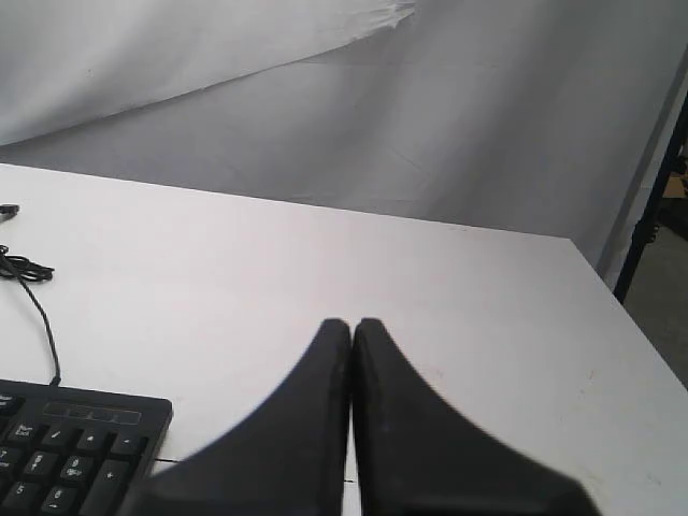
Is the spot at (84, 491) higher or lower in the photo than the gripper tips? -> Lower.
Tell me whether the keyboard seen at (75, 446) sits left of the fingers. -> Yes.
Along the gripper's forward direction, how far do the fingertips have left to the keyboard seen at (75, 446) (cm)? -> 13.9 centimeters.
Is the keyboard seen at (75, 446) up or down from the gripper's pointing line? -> Down.
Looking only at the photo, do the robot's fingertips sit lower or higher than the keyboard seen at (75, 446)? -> Higher.
